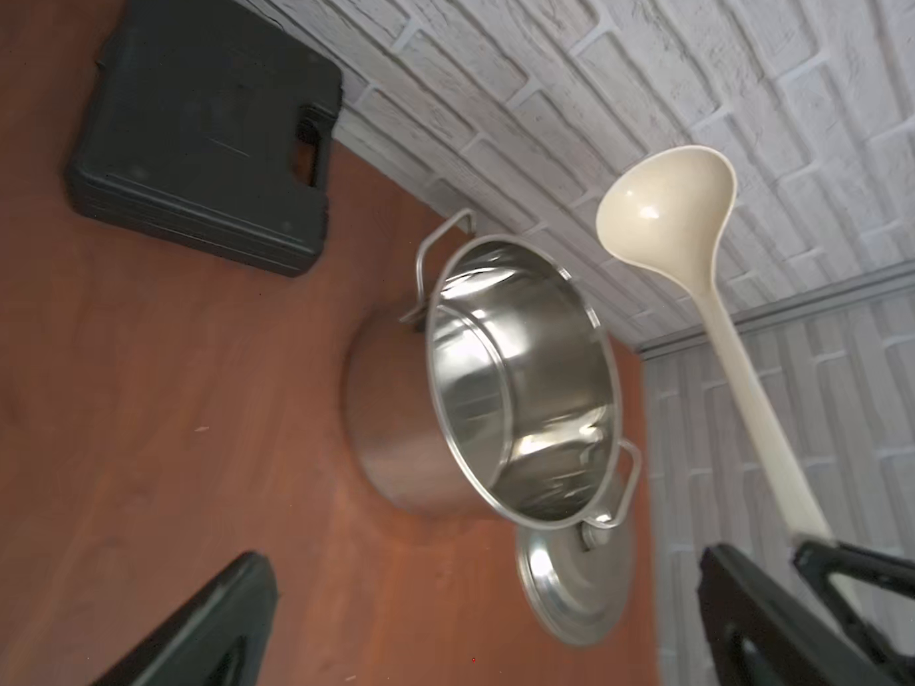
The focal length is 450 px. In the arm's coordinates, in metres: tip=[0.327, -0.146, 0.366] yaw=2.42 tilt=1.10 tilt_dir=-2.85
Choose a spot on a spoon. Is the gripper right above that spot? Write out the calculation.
Spoon: pixel (669, 201)
Going straight down, the gripper lands at: (133, 522)
Error right in the image: about 0.284 m
Error up in the image: about 0.247 m
Image right, in the arm's axes = (cos(yaw), sin(yaw)) = (cos(2.42), sin(2.42)) = (-0.751, 0.661)
Image up, in the arm's axes = (-sin(yaw), cos(yaw)) = (-0.661, -0.751)
Move = error right * image right + error up * image up = 0.284 * (-0.751, 0.661) + 0.247 * (-0.661, -0.751) = (-0.377, 0.002) m
New position = tip + move = (0.327, -0.146) + (-0.377, 0.002) = (-0.050, -0.144) m
Length of the move = sqrt((-0.377)^2 + 0.002^2) = 0.377 m
Lined up (within 0.02 m)? 0.377 >= 0.02, so no
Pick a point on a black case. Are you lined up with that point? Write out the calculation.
Black case: pixel (213, 92)
Going straight down, the gripper lands at: (133, 522)
Error right in the image: about -0.031 m (measured parallel to the ground, though from here the point appears right of the landing spot)
Error up in the image: about 0.322 m
Image right, in the arm's axes = (cos(yaw), sin(yaw)) = (cos(2.42), sin(2.42)) = (-0.751, 0.661)
Image up, in the arm's axes = (-sin(yaw), cos(yaw)) = (-0.661, -0.751)
Move = error right * image right + error up * image up = -0.031 * (-0.751, 0.661) + 0.322 * (-0.661, -0.751) = (-0.190, -0.262) m
New position = tip + move = (0.327, -0.146) + (-0.190, -0.262) = (0.137, -0.408) m
Length of the move = sqrt((-0.190)^2 + (-0.262)^2) = 0.324 m
Lined up (within 0.02 m)? 0.324 >= 0.02, so no
